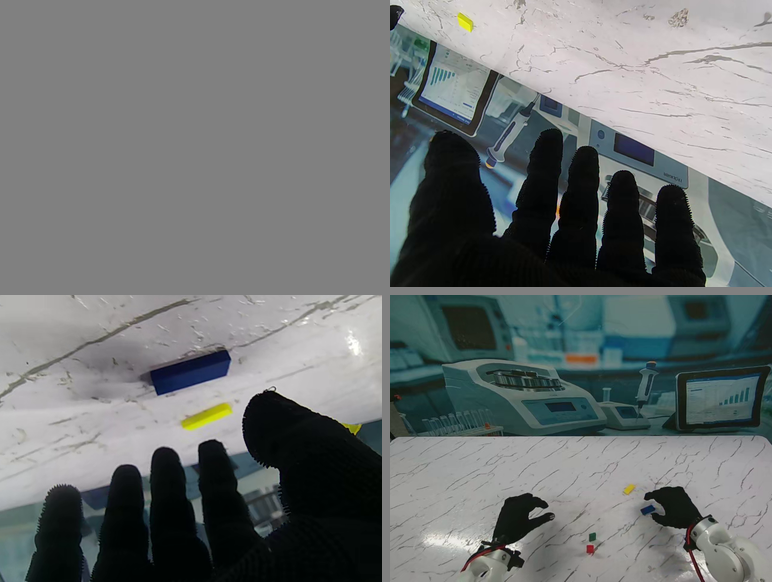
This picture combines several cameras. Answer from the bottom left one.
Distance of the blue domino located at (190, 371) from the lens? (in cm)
around 14.4 centimetres

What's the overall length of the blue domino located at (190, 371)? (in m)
around 0.044 metres

